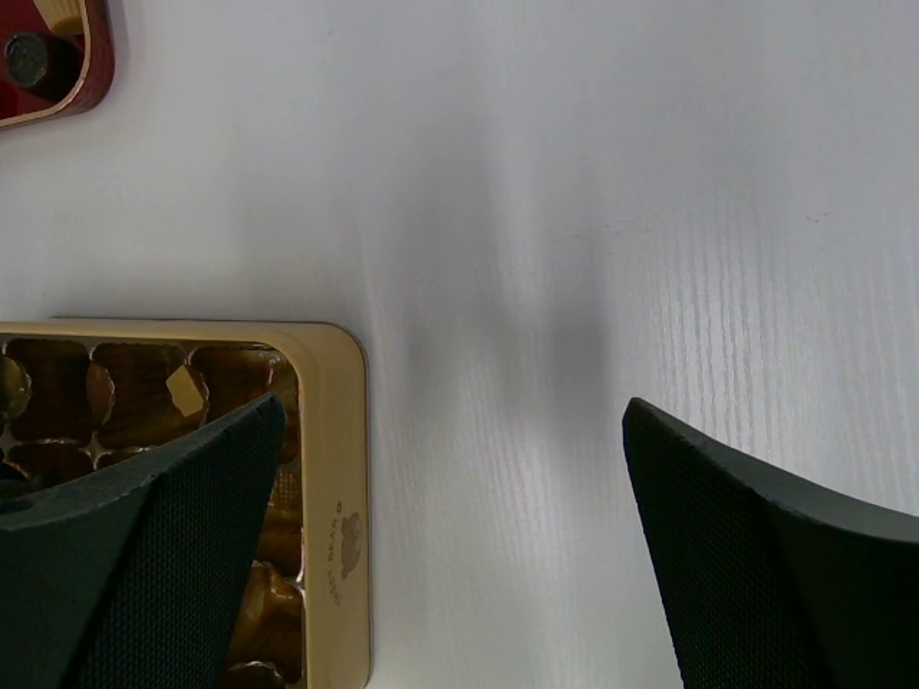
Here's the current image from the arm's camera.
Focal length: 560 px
Prompt: In order to align with the small red tray near (36, 111), should the arm translate left or right? Tell me briefly.
Response: Left, that's it.

Prompt: How far should the end effector advance along its axis to be level with the small red tray near (36, 111), in cm? Tell me briefly.
Response: Roughly 16.9 cm.

